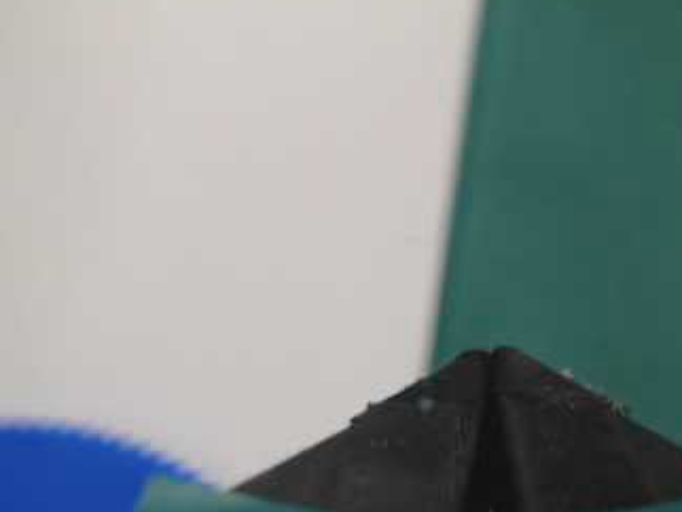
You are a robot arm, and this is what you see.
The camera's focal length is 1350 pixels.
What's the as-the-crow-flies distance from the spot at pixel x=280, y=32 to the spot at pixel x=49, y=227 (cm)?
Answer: They're about 8.4 cm apart.
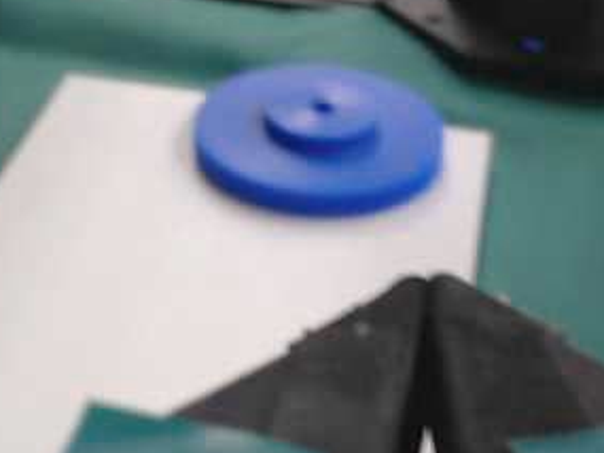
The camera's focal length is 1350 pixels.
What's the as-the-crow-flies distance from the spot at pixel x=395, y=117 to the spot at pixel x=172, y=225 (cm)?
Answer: They're about 12.8 cm apart.
